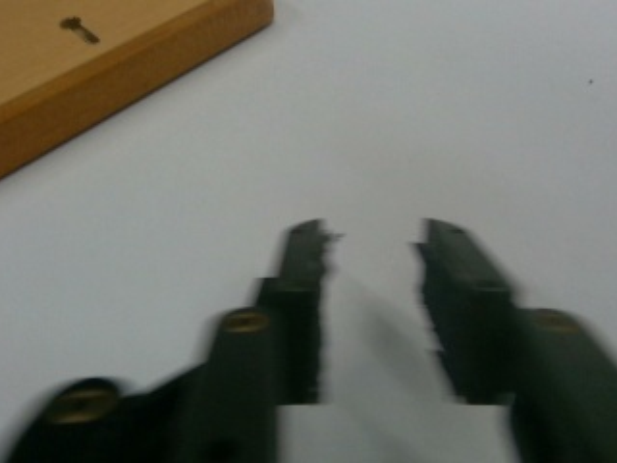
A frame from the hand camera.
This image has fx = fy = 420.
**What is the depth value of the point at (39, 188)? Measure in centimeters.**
I'd say 17.0 centimeters.

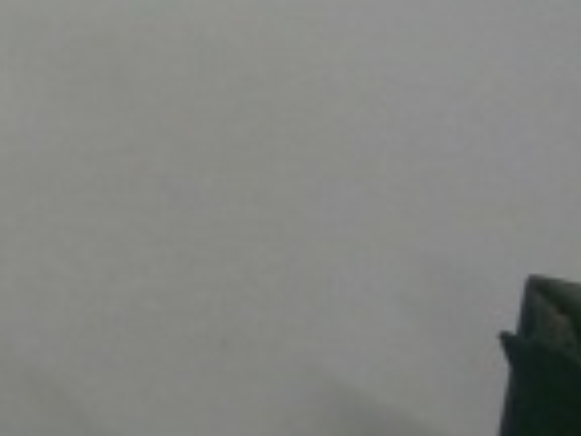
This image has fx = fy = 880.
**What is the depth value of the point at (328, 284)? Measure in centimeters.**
I'd say 13.4 centimeters.

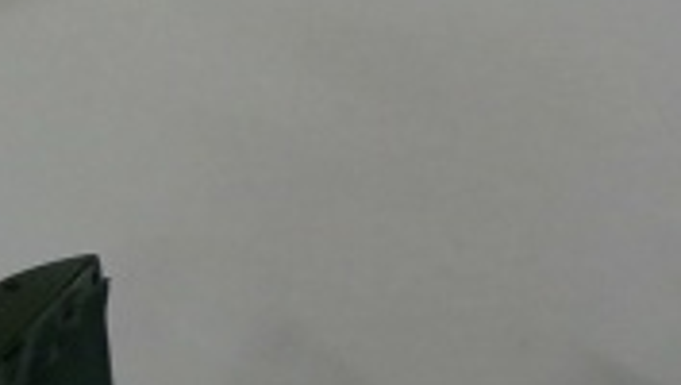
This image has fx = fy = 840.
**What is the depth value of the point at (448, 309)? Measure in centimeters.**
I'd say 12.5 centimeters.

